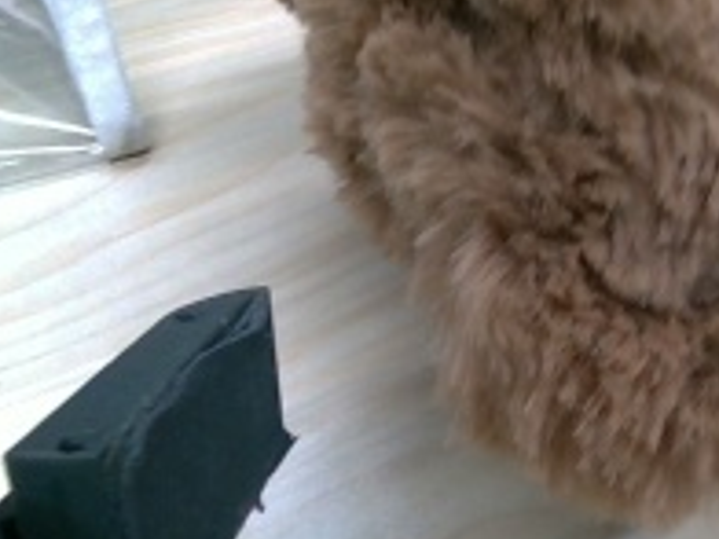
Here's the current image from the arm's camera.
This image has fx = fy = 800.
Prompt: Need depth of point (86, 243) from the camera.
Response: 18.7 centimetres

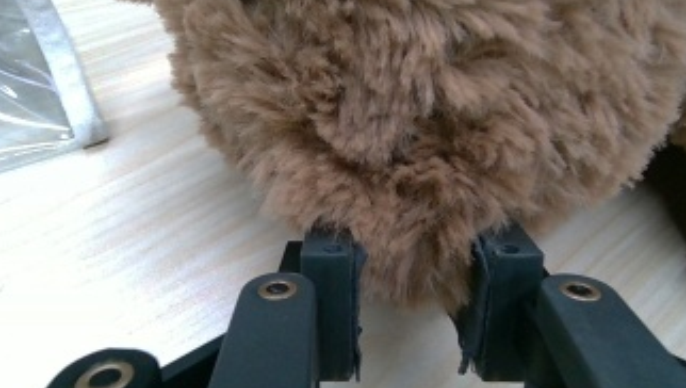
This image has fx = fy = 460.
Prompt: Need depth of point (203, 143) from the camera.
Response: 18.4 centimetres

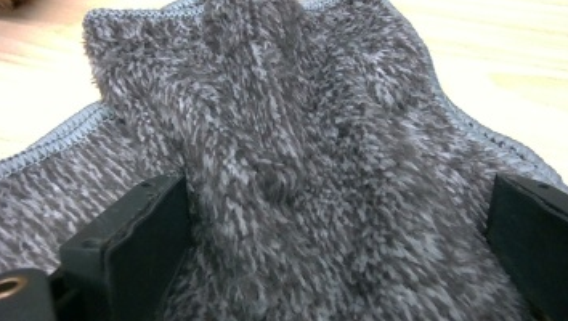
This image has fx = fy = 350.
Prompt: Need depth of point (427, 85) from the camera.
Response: 10.5 centimetres

